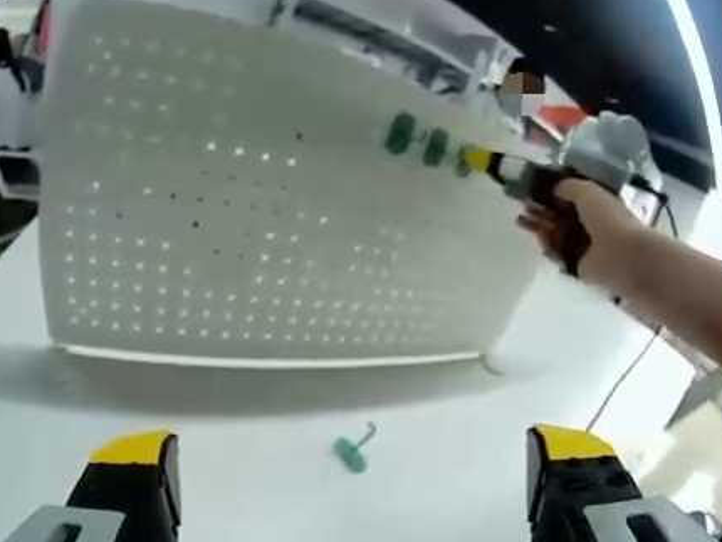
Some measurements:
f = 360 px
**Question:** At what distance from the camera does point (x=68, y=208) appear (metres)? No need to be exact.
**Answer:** I'd estimate 0.25 m.

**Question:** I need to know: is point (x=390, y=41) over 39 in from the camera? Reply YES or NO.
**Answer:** YES

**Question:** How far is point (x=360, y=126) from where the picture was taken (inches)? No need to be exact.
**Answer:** Somewhere near 13 in.

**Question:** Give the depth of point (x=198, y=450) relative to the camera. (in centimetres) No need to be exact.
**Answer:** About 29 cm.

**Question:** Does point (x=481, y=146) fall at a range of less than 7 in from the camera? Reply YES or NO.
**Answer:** NO

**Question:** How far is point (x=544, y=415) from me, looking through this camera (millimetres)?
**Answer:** Close to 530 mm.

